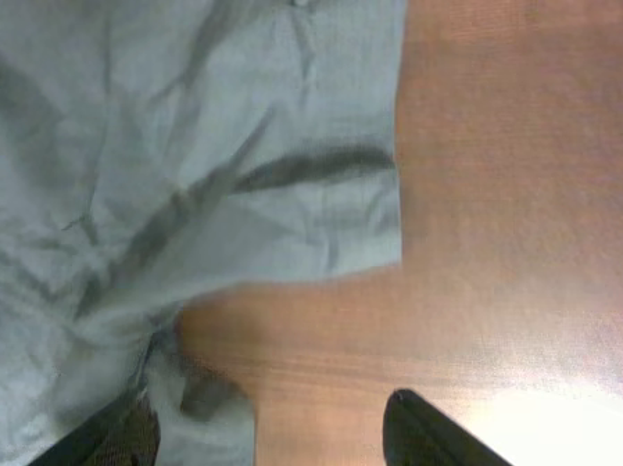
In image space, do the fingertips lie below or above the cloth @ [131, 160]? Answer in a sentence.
The fingertips appear below the cloth @ [131, 160] in the picture.
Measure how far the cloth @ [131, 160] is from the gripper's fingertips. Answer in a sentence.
It measures 34.2 centimetres.
